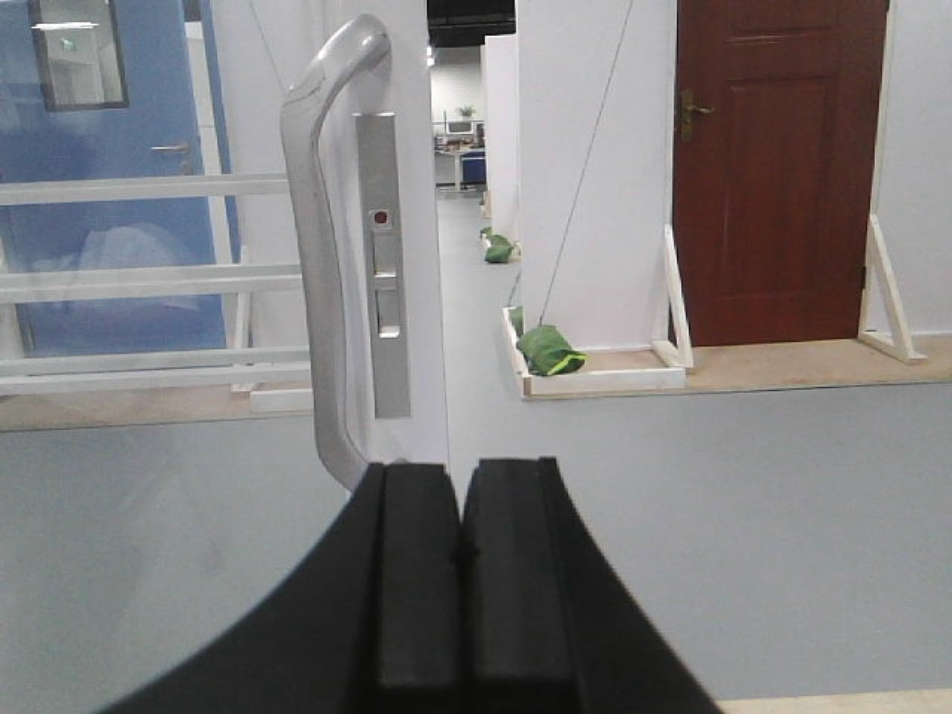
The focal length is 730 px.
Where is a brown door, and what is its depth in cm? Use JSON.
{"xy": [774, 164], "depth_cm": 296.3}
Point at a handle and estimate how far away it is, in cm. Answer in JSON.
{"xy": [317, 252], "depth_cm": 47.0}
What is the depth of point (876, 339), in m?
3.05
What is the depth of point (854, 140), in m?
2.93
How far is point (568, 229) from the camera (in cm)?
304.9
